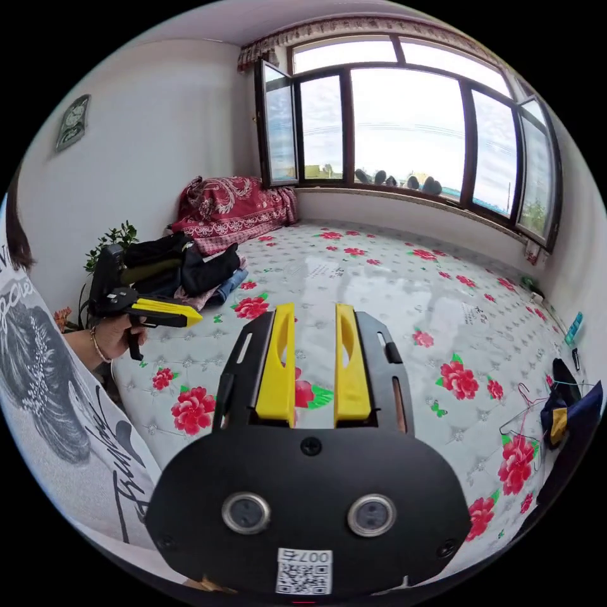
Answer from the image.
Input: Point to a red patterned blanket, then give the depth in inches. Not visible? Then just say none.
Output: (231, 205), 48.2 in
